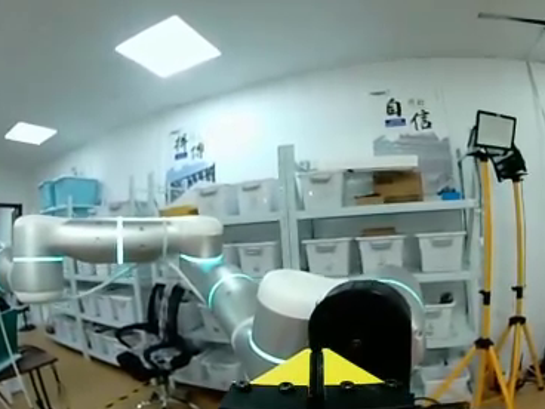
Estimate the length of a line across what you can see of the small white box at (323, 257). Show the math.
True size: about 26.0 cm
Opposite edges: (307, 257), (350, 257)
Apparent size = 350 - 307 = 43 px
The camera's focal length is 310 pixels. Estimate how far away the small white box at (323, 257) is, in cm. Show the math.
Distance from the camera = focal length * true size / apparent size = 310 * 26.0 / 43 = 187.4 cm
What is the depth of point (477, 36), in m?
1.769
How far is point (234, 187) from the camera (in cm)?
209.1
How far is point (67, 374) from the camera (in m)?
2.159
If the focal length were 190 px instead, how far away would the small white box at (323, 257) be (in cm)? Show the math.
Distance from the camera = focal length * true size / apparent size = 190 * 26.0 / 43 = 114.9 cm
